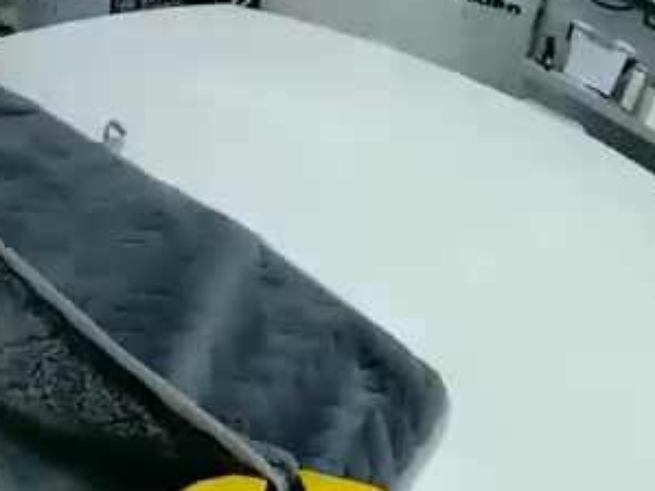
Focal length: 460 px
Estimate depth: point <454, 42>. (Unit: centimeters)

239.9

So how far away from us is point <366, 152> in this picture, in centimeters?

48.6

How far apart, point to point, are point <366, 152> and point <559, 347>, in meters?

0.283

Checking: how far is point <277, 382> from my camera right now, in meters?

0.226

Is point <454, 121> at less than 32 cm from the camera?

Nope

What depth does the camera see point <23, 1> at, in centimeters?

210.4

